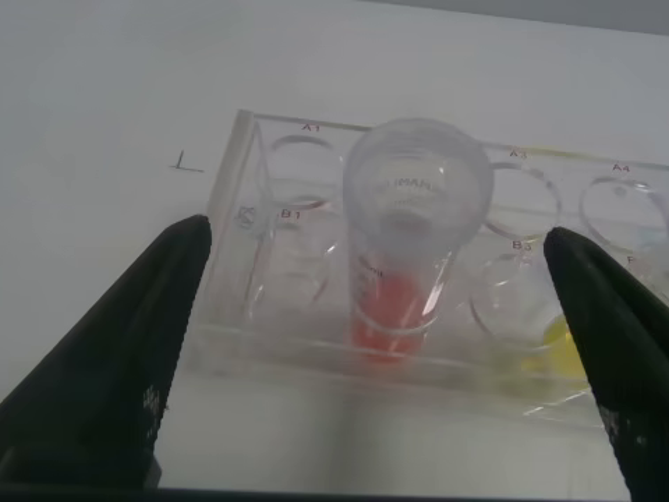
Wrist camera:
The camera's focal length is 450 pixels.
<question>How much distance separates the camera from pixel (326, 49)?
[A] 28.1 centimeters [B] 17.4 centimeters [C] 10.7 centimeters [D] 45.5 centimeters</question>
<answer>[A]</answer>
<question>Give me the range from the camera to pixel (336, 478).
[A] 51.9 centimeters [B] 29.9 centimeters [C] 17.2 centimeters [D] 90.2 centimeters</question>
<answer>[C]</answer>
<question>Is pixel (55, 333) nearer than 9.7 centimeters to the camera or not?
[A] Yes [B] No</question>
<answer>[B]</answer>
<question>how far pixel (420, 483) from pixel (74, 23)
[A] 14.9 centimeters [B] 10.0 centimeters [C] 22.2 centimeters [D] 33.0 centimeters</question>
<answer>[D]</answer>
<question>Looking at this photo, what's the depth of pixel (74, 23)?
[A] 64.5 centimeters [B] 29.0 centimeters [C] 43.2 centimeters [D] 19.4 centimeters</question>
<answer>[B]</answer>
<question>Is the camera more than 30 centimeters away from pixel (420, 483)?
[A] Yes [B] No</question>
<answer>[B]</answer>
